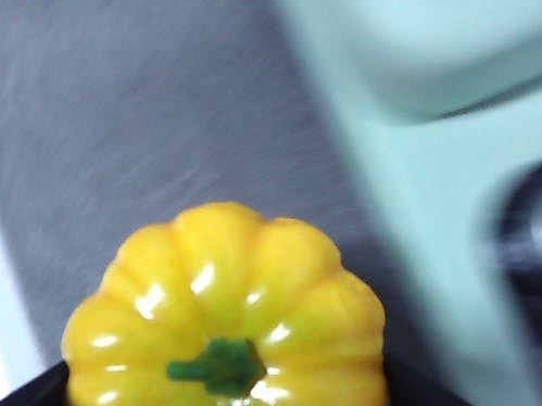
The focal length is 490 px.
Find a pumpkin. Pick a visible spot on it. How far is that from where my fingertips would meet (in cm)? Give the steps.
Where the fingertips would meet: at (229, 374), depth: about 12.3 cm
Pumpkin: at (227, 362), depth: about 9.6 cm
Forward = object depth - fingertip depth = 9.6 - 12.3 = -2.7 cm
Right of the fingertips: about -0.1 cm
Down from the fingertips: about -0.9 cm
Distance = sqrt(forward^2 + right^2 + down^2) = sqrt((-2.7)^2 + (-0.1)^2 + (-0.9)^2) = 2.8 cm
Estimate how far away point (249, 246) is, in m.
0.104
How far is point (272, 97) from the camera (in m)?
0.219
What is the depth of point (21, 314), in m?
0.216
